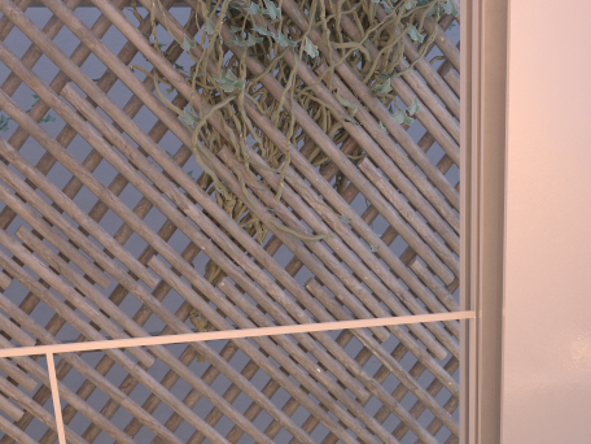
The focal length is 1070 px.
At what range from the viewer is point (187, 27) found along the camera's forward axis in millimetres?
2918

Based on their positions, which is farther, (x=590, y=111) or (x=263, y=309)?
(x=263, y=309)

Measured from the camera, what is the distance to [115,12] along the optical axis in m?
2.83

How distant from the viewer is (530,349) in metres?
1.42

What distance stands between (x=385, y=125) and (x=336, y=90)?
243 millimetres

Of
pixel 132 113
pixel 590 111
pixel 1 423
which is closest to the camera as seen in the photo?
pixel 590 111

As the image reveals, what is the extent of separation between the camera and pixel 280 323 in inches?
117

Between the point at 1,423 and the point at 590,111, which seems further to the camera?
the point at 1,423

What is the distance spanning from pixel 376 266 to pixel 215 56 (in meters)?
0.64

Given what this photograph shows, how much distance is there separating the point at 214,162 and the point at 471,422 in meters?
1.51

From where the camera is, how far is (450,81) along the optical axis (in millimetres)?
3116

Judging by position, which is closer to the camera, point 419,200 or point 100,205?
point 100,205

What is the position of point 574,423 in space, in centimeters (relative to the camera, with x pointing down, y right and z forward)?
(25, 37, 144)

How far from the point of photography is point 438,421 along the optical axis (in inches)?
126

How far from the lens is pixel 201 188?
9.51 feet

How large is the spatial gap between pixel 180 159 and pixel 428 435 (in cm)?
100

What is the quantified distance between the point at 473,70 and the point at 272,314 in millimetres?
1536

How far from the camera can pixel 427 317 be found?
1.49m

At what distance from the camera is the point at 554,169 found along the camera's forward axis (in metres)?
1.42

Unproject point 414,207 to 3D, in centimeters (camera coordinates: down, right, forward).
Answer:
(-3, 32, 311)

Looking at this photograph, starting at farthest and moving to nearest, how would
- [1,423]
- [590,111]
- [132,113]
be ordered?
[132,113] → [1,423] → [590,111]

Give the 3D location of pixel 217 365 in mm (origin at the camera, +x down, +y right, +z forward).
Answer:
(359, -209, 2909)

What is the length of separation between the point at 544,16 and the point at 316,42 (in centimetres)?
160
